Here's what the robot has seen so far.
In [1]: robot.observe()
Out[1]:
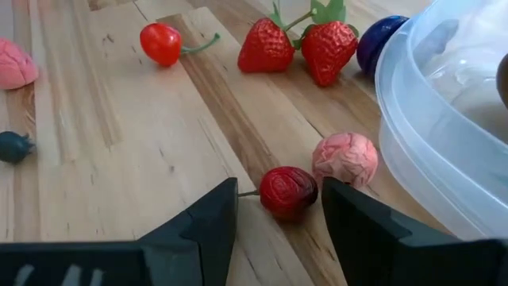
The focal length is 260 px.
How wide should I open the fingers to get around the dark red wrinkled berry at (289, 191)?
Approximately 2.1 centimeters.
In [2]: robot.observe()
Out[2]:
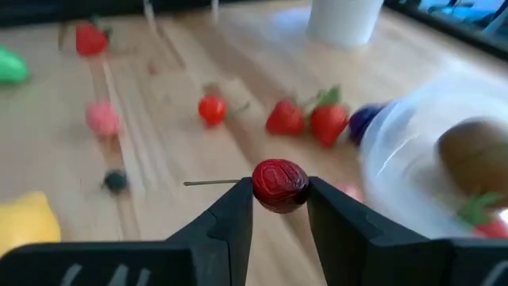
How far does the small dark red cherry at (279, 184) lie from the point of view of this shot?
9.7 centimeters, roughly.
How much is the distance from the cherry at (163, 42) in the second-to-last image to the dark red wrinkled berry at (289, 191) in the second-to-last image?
The distance is about 12.3 centimeters.
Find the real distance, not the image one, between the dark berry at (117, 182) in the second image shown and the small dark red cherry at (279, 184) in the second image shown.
Straight line: 13.4 centimeters.
